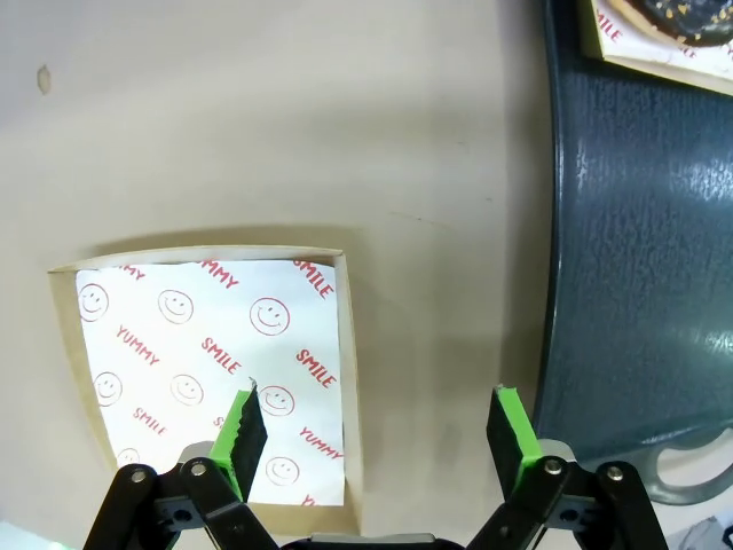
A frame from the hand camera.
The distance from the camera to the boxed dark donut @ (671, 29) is 4 inches.
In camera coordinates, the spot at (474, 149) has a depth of 6 inches.
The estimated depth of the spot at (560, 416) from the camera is 7 inches.
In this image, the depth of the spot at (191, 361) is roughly 7 inches.
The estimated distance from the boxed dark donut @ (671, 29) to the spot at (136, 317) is 10 inches.
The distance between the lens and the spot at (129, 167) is 6 inches.
